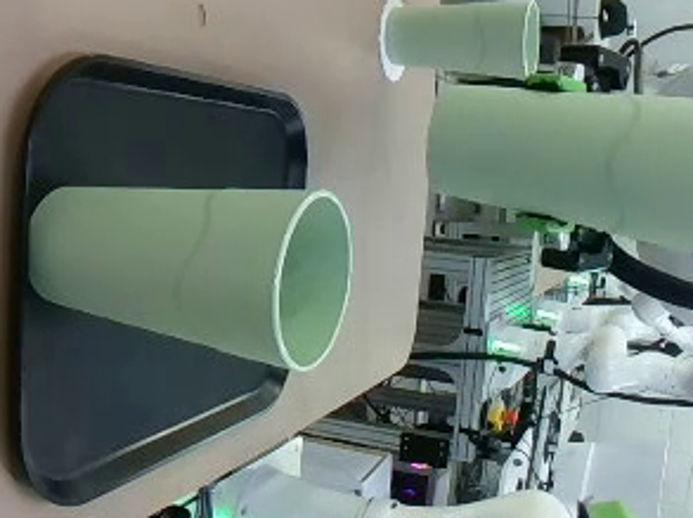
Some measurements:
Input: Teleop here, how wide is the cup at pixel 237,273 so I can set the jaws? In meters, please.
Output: 0.071
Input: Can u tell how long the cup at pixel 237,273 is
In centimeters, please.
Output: 17.0
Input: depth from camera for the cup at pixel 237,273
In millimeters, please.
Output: 373
